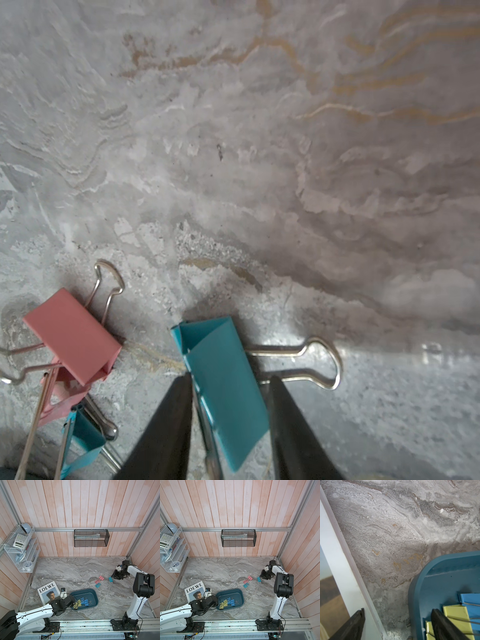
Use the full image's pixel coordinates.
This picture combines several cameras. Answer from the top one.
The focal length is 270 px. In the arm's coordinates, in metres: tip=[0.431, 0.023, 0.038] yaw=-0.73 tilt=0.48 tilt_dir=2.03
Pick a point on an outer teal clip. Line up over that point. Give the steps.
Outer teal clip: at (222, 399)
Spot straight below the gripper: (252, 355)
Gap right in the image ≈ -0.006 m
Gap up in the image ≈ -0.011 m
Image right, in the arm's axes = (cos(yaw), sin(yaw)) = (cos(-0.73), sin(-0.73)) = (0.745, -0.667)
Image up, in the arm's axes = (-sin(yaw), cos(yaw)) = (0.667, 0.745)
Move = gap right × image right + gap up × image up = -0.006 × (0.745, -0.667) + (-0.011) × (0.667, 0.745) = (-0.012, -0.004) m
New position = tip + move = (0.431, 0.023) + (-0.012, -0.004) = (0.419, 0.019) m
Length of the move = √((-0.012)² + (-0.004)²) = 0.013 m
Lined up before the move (within 0.02 m)? 0.013 < 0.02, so yes
